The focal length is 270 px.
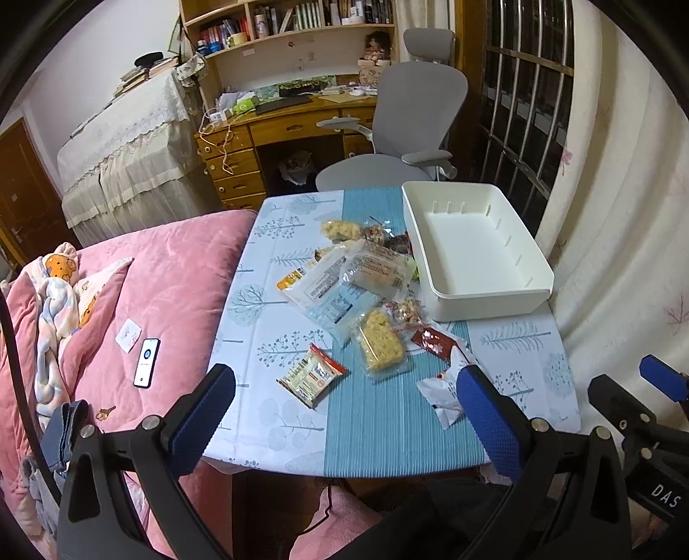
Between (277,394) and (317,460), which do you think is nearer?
(317,460)

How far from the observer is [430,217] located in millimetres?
606

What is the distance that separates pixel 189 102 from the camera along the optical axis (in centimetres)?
108.7

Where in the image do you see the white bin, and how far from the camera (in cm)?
[495,297], 36.2 cm

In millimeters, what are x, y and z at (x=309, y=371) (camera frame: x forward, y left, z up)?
(397, 52, -122)

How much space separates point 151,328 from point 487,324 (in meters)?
0.874

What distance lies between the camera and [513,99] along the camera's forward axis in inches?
22.87

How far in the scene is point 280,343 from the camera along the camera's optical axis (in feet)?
1.473

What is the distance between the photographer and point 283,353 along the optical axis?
1.439 ft

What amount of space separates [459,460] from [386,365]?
189 mm

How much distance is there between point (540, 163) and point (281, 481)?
1388 mm

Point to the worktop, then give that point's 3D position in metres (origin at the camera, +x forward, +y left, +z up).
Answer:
(267,267), at (0.560, 0.163, 0.054)

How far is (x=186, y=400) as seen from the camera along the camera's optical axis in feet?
0.247

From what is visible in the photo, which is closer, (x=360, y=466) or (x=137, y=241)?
(x=360, y=466)

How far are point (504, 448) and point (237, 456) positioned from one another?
0.403m

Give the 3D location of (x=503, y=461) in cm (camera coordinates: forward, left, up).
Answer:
(6.3, -5.3, -5.6)

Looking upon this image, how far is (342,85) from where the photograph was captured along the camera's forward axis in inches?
51.65

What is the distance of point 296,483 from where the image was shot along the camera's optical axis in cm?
79.2

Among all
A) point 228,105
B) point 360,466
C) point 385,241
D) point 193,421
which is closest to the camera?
point 193,421
